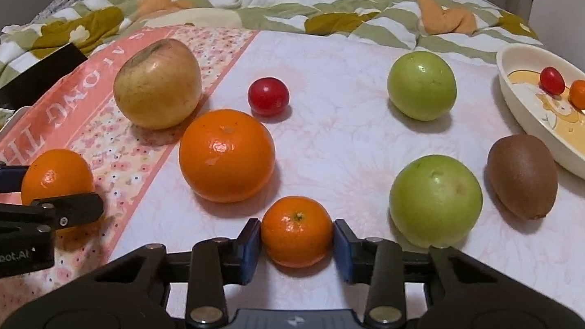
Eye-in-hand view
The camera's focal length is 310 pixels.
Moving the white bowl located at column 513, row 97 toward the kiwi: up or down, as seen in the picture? Down.
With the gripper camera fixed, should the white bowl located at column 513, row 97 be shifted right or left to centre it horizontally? Left.
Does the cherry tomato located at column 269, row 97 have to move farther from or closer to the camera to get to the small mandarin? Closer.
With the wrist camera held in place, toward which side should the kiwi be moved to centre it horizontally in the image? Left.
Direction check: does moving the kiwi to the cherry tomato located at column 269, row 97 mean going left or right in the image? Left.
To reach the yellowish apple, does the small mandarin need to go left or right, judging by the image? Left.
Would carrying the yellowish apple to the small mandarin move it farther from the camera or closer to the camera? Closer.
